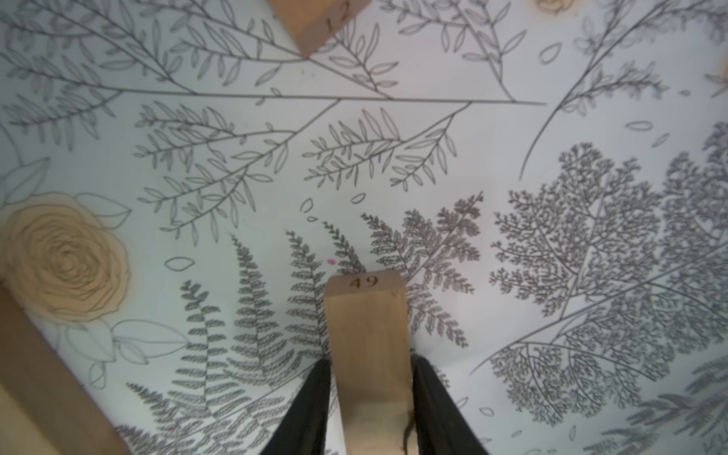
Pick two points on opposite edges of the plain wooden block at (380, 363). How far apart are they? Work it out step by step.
Actual span ≈ 2.7 cm
Edge pixels: (333, 367), (409, 361)
Span in pixels = √((409 - 333)² + (367 - 361)²) = 76 px
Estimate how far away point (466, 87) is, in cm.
7.8
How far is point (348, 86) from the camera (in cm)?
7.6
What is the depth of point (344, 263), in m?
0.088
